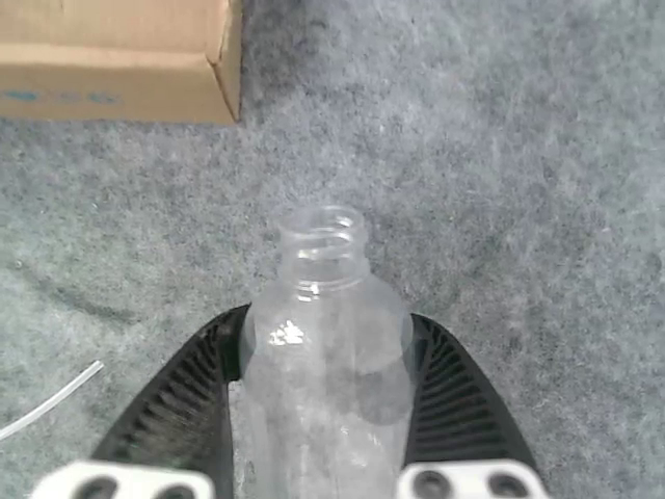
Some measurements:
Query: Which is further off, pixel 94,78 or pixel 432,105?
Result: Pixel 432,105
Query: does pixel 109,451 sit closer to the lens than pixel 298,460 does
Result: Yes
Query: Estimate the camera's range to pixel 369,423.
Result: 0.128 meters
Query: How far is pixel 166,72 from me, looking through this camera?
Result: 0.128 meters
